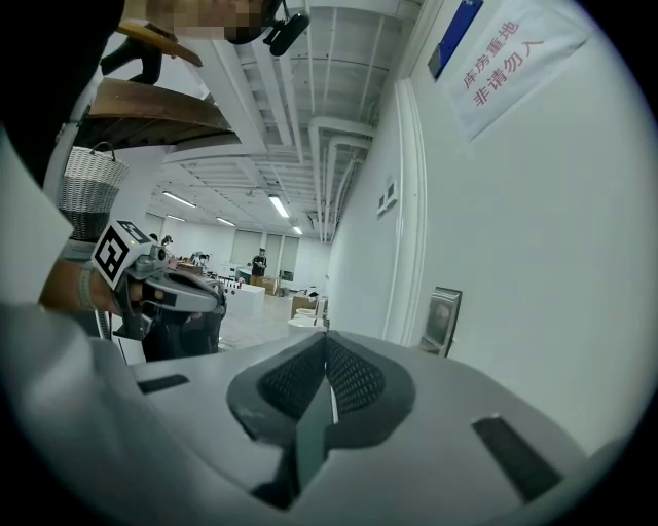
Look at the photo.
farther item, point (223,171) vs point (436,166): Point (223,171)
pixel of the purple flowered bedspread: Purple flowered bedspread not visible
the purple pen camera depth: Not in view
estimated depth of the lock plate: 0.25 m
